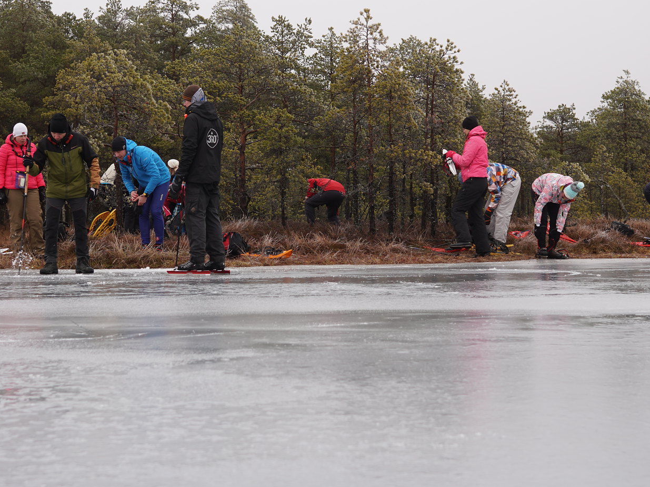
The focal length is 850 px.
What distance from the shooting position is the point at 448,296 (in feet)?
28.7

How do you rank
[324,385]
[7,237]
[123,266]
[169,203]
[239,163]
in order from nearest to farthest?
[324,385] → [123,266] → [169,203] → [7,237] → [239,163]

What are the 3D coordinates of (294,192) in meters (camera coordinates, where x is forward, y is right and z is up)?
(33.89, -1.23, 2.03)

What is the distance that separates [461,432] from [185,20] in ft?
184

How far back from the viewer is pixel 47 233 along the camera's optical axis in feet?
38.8

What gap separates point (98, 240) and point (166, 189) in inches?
71.1

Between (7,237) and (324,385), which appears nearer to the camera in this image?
(324,385)

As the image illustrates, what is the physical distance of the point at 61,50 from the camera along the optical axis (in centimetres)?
5412

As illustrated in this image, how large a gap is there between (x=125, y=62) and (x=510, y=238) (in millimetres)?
14107

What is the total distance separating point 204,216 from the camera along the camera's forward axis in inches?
461

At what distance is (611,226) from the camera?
76.0 feet

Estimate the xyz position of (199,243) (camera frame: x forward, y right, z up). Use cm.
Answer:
(1165, -173, 0)

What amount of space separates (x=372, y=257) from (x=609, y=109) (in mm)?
65116

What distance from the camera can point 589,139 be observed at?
7949 centimetres

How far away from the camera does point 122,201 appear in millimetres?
25153

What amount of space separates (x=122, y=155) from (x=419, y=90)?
42.8ft

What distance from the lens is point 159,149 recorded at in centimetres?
4870

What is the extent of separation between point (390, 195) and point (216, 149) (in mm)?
13301

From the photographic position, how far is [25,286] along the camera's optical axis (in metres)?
9.69

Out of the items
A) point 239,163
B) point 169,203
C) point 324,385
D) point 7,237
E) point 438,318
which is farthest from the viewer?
point 239,163

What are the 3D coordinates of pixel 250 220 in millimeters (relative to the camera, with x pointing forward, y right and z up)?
(20608, -1812, 558)

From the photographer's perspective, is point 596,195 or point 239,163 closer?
point 239,163

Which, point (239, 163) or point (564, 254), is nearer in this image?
point (564, 254)
